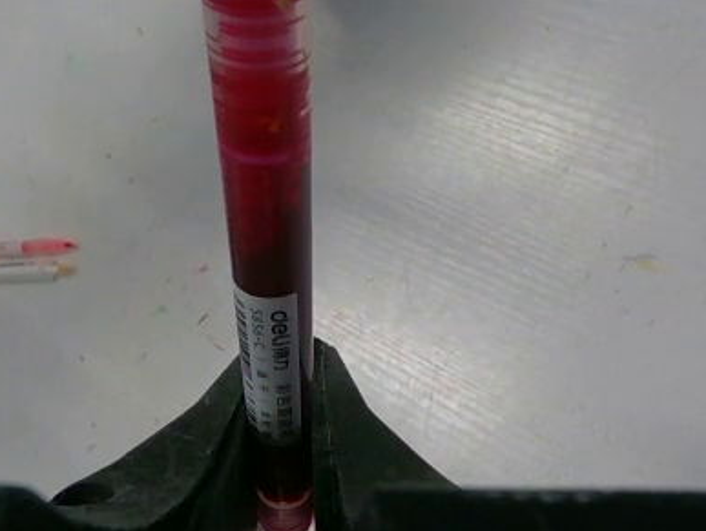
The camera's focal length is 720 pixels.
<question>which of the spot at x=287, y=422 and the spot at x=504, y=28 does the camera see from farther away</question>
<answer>The spot at x=504, y=28</answer>
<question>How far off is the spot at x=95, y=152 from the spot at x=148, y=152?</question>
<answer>1.8 inches</answer>
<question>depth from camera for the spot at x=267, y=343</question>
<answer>3.6 inches</answer>
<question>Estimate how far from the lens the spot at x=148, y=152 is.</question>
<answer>16.1 inches</answer>
